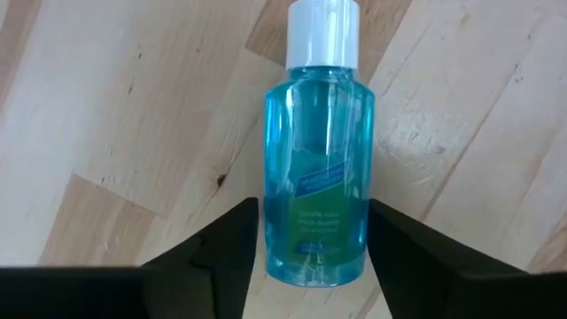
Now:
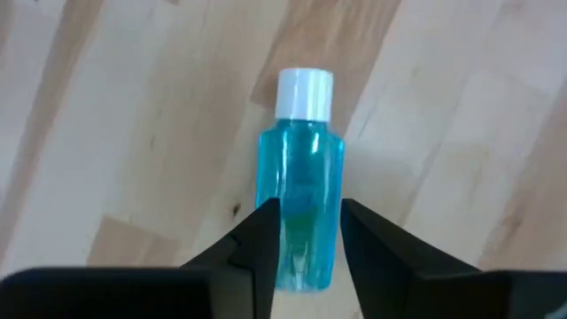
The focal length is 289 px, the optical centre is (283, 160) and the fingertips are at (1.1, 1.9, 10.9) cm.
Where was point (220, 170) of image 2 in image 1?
[203, 132]
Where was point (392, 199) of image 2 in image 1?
[417, 184]
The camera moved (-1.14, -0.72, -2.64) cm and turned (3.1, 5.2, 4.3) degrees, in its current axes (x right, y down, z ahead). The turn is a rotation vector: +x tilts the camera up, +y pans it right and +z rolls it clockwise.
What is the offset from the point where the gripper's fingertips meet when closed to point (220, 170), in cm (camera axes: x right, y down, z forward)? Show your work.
Same point in image 1: (203, 132)
Lens distortion: small
Without the rotation = (203, 132) rotated by (-3.1, -5.2, -4.3) degrees = (173, 154)
Parallax in x = 173 - 220 = -47 px
Pixels from centre = 173 - 283 = -110 px
Depth = (focal length × move right - pixels from centre × move ahead) / parallax = (289 × (-1.14) - (-110) × (-2.64)) / (-47) = (-329.46 - 290.4) / (-47) = -619.86 / (-47) = 13.2 cm
Right of the camera = (x - centre x) × depth / focal length = (220 - 283) × 13.2 / 289 = -2.9 cm
Down from the camera = (y - centre y) × depth / focal length = (170 - 160) × 13.2 / 289 = 0.5 cm
Offset = (right, down, depth) - fingertips = (-2.9, 0.5, 13.2) - (1.1, 1.9, 10.9) = (-4.0, -1.4, 2.3) cm
Between the fingers? no
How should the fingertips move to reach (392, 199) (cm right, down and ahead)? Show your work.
Same point in image 1: (417, 184)
Lens distortion: small
Without the rotation = (417, 184) rotated by (-3.1, -5.2, -4.3) degrees = (389, 190)
Parallax in y = 190 - 199 = -9 px, too small to triangulate
Estimated depth ≈ 13.7 cm
Right of the camera = (x - centre x) × depth / focal length = (392 - 283) × 13.7 / 289 = 5.2 cm
Down from the camera = (y - centre y) × depth / focal length = (199 - 160) × 13.7 / 289 = 1.8 cm
Offset = (right, down, depth) - fingertips = (5.2, 1.8, 13.7) - (1.1, 1.9, 10.9) = (4.1, -0.1, 2.8) cm
Between the fingers? no
